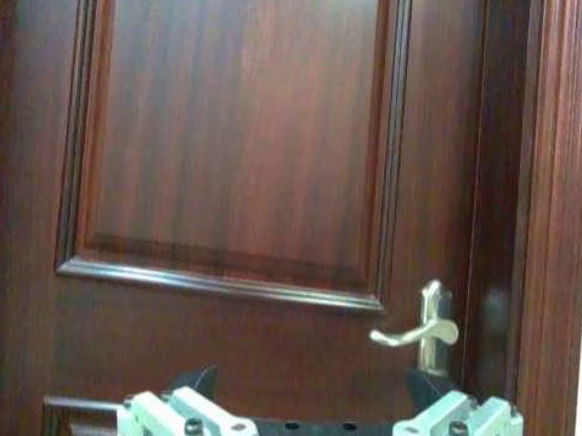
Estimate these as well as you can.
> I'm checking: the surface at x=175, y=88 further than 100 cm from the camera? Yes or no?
no
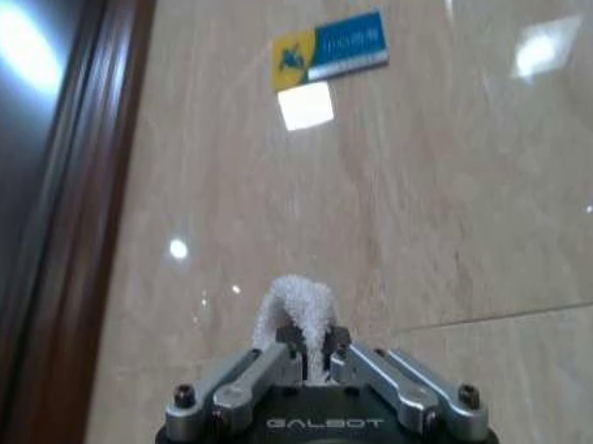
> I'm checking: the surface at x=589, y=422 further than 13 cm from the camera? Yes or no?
yes
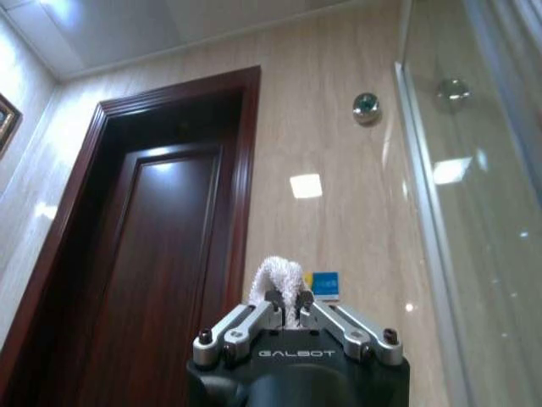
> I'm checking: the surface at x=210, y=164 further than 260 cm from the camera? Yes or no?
no
